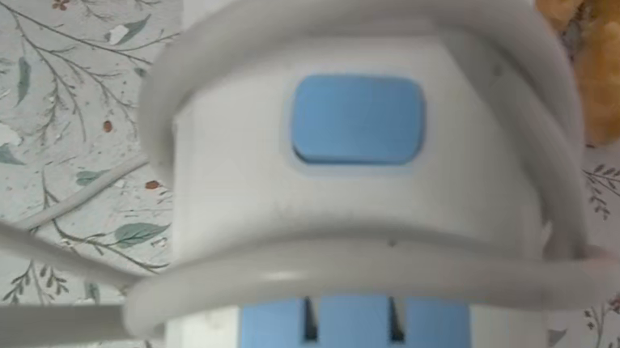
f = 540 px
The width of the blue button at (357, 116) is 1.2 cm.
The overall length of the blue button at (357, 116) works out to 1.9 cm.
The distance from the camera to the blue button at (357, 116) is 7.9 cm.
